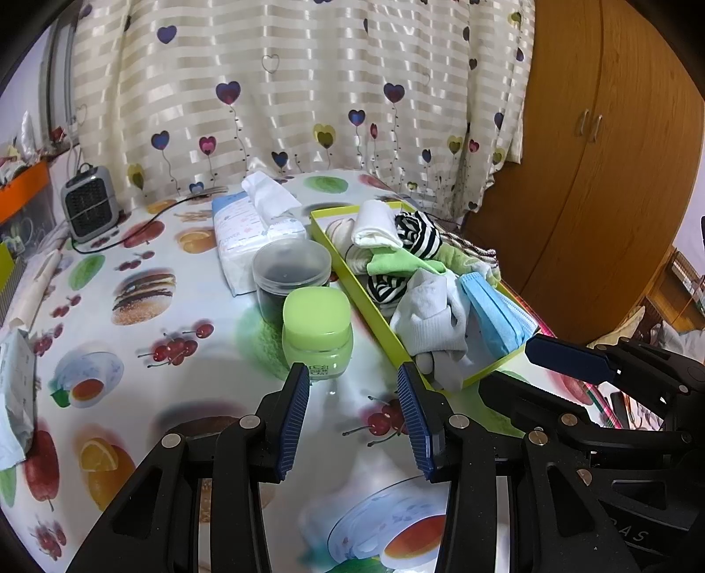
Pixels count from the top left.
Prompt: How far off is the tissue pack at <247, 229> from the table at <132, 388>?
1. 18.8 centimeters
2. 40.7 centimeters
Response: 1

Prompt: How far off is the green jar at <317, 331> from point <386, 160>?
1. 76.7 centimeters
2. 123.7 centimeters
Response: 1

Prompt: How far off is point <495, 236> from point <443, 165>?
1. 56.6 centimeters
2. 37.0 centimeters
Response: 2

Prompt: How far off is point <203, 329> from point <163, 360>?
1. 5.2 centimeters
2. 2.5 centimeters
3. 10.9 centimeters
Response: 1

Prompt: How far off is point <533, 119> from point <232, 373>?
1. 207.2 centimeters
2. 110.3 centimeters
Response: 2

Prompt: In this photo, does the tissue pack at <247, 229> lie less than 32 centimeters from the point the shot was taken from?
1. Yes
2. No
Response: 1

